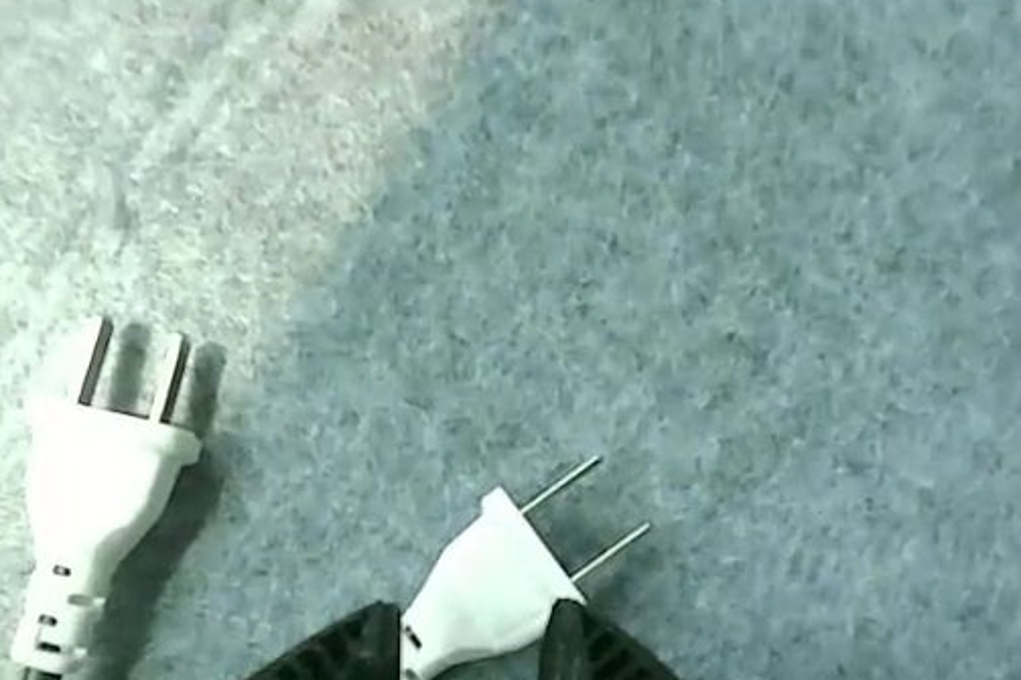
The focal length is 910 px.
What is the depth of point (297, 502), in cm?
15.8
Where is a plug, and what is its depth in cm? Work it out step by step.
Location: (102, 467)
Edges: (28, 491), (165, 502)
Size in the image = sqrt((165 - 28)^2 + (502 - 491)^2) = 137 px
True size: about 2.2 cm
Depth = focal length * true size / size in the image = 910 * 2.2 / 137 = 14.6 cm
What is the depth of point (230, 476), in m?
0.16
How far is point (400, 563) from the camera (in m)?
0.16
